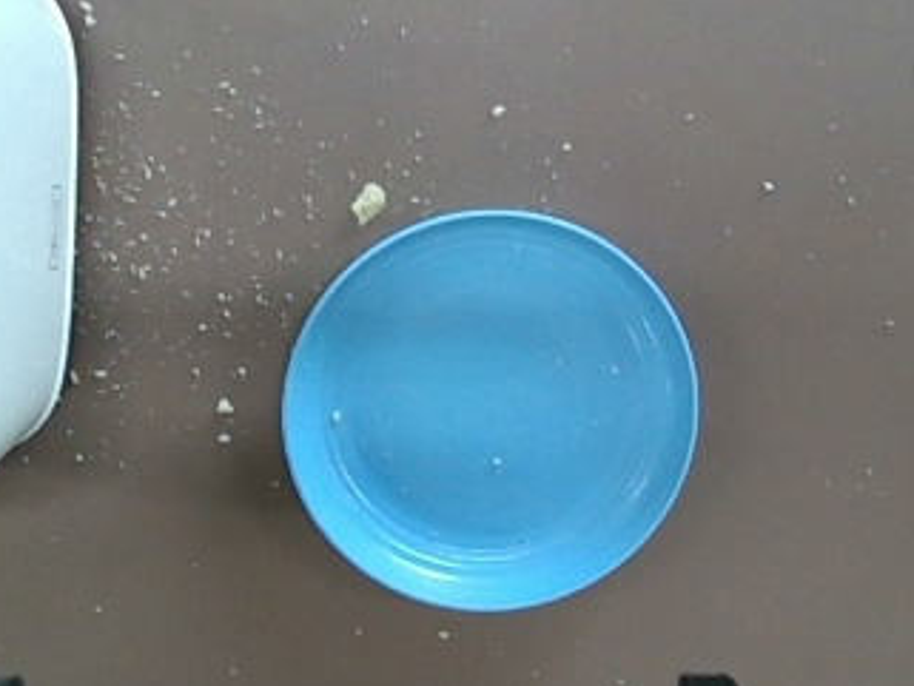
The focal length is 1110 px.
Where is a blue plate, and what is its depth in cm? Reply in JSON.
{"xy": [494, 391], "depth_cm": 54.0}
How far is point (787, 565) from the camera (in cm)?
57.1
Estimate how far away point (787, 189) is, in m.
0.536
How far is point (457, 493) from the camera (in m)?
0.549
